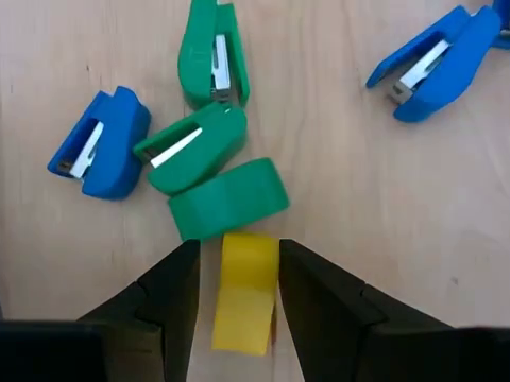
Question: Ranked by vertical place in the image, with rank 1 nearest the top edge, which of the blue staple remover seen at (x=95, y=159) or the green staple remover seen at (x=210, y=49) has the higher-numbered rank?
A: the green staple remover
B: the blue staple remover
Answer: B

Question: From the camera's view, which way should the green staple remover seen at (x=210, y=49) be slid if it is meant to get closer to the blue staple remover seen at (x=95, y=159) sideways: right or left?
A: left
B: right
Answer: A

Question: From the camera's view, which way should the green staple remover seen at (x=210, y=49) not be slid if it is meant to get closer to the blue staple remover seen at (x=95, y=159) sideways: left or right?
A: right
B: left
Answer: A

